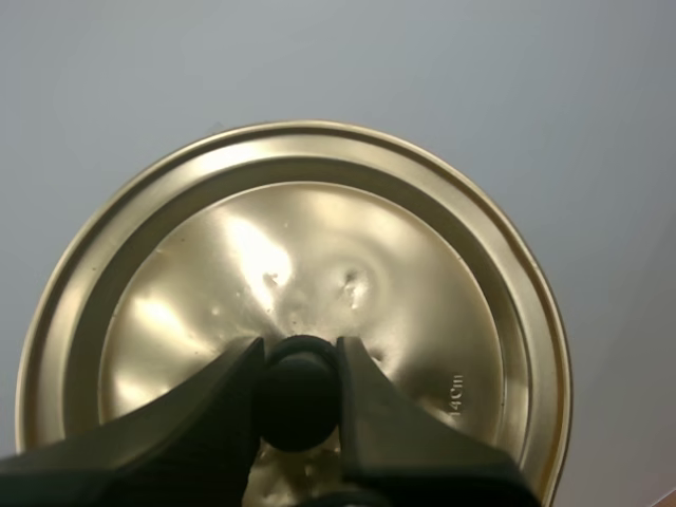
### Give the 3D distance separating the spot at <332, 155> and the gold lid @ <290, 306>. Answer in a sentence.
The distance separating the spot at <332, 155> and the gold lid @ <290, 306> is roughly 0.05 m.

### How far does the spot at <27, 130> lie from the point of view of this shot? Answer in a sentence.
From the viewpoint of this photo, the spot at <27, 130> is 0.31 m away.

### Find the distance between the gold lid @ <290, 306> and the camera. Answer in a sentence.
In this image, the depth of the gold lid @ <290, 306> is roughly 0.14 m.

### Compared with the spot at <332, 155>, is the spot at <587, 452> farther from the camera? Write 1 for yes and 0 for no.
1

